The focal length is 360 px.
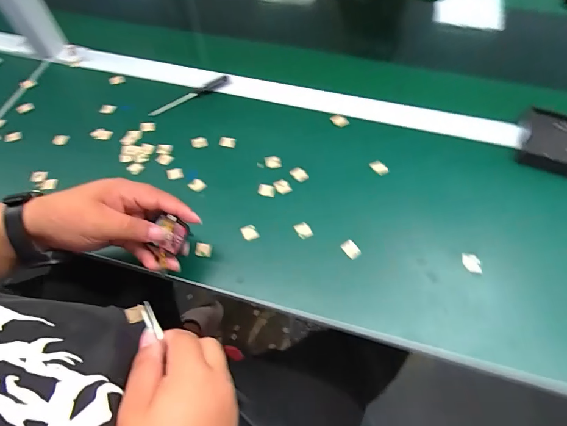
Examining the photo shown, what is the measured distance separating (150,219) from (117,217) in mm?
38

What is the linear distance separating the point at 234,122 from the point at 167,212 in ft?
0.720

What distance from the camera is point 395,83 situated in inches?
21.26

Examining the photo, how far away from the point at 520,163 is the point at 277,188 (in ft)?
1.060

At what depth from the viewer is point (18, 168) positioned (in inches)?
19.67

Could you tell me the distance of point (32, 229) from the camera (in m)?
0.340

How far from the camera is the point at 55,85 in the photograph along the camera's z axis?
0.590m

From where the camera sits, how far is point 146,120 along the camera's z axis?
0.545m

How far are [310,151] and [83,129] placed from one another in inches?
13.42

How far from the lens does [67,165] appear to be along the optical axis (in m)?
0.504

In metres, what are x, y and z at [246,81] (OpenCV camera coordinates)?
(-0.059, -0.209, 0.572)

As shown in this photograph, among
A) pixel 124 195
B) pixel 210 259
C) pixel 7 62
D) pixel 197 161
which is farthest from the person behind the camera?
pixel 7 62

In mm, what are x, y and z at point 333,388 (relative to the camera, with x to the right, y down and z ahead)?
(81, 284, 582)

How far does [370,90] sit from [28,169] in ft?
1.660

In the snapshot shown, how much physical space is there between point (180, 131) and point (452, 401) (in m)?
0.993

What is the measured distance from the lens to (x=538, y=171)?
1.534ft

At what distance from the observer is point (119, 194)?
0.350m

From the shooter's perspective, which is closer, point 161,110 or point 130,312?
point 130,312

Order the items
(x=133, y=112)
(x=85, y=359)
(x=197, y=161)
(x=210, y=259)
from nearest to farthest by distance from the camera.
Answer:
(x=85, y=359) < (x=210, y=259) < (x=197, y=161) < (x=133, y=112)

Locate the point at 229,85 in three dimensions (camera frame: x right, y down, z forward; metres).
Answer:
(-0.085, -0.201, 0.566)

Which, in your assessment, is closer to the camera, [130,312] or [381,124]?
[130,312]

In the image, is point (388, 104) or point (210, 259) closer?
point (210, 259)

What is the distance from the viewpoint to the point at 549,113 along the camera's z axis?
499 mm
